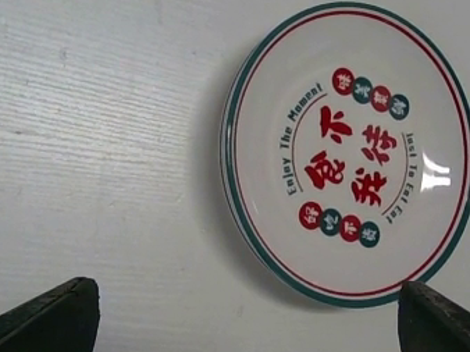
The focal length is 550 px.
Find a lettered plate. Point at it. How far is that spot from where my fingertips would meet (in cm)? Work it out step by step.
Where the fingertips would meet: pixel (245, 292), depth ≈ 14.9 cm
Lettered plate: pixel (348, 138), depth ≈ 37.4 cm
Forward = object depth − fingertip depth = 37.4 − 14.9 = 22.5 cm
Right of the fingertips ≈ 6.2 cm
Down from the fingertips ≈ -8.0 cm
Straight-line distance = √(forward² + right² + down²) = √(22.5² + 6.2² + (-8.0)²) = 24.7 cm
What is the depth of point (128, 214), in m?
0.328
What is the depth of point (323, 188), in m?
0.366
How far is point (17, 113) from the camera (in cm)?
30.0
